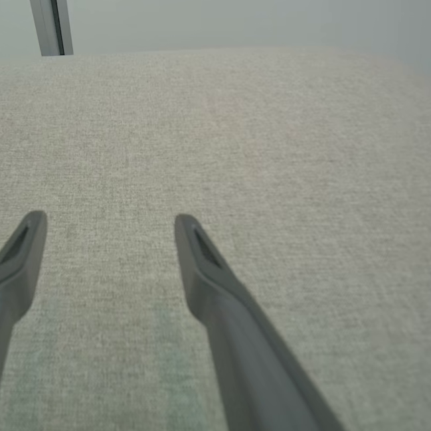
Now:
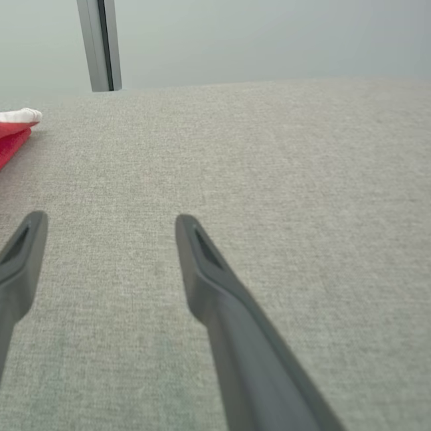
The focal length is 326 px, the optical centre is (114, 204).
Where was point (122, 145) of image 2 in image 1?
[52, 108]
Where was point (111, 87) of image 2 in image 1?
[61, 52]
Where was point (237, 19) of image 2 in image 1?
out of view
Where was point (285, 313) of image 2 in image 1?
hidden
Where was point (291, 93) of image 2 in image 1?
[230, 59]
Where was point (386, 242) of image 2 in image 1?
[300, 201]
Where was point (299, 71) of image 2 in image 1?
[250, 43]
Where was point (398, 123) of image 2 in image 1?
[328, 89]
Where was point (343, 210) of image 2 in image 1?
[263, 170]
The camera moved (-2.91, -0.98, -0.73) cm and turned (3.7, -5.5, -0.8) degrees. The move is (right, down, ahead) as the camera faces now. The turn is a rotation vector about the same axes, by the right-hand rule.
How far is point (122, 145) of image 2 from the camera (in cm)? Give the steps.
Match in image 1: (52, 108)
Lens distortion: small
Without the rotation = (52, 108) rotated by (-3.7, 5.5, 0.8) degrees = (86, 131)
Parallax in x = 86 - 122 = -36 px
Pixels from centre = 86 - 114 = -28 px
Depth = (focal length * move right - pixels from centre * move ahead) / parallax = (326 * (-2.91) - (-28) * (-0.73)) / (-36) = (-948.66 - 20.44) / (-36) = -969.1 / (-36) = 26.9 cm
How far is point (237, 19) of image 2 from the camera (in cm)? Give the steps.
Match in image 1: out of view, so can't triangulate
Depth by eye ≈ 56.0 cm
